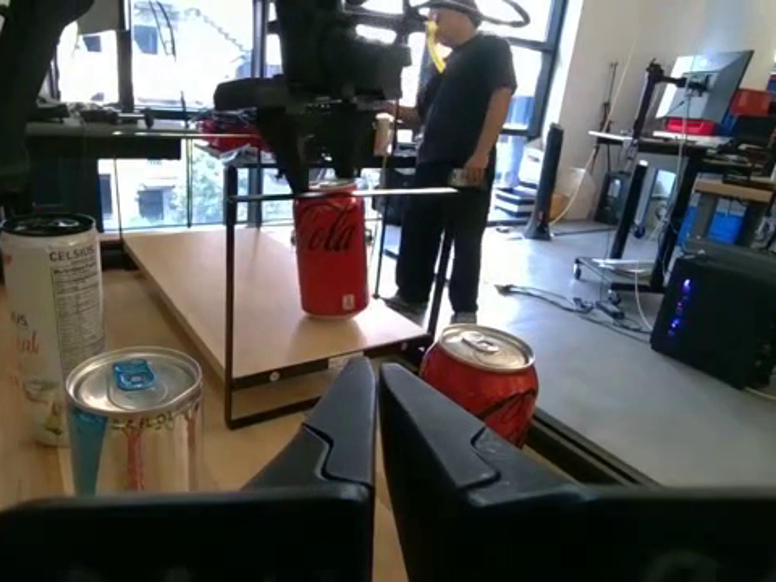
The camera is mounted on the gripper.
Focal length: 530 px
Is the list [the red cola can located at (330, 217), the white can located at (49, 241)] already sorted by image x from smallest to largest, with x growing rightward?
no
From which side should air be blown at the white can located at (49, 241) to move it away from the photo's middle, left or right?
right
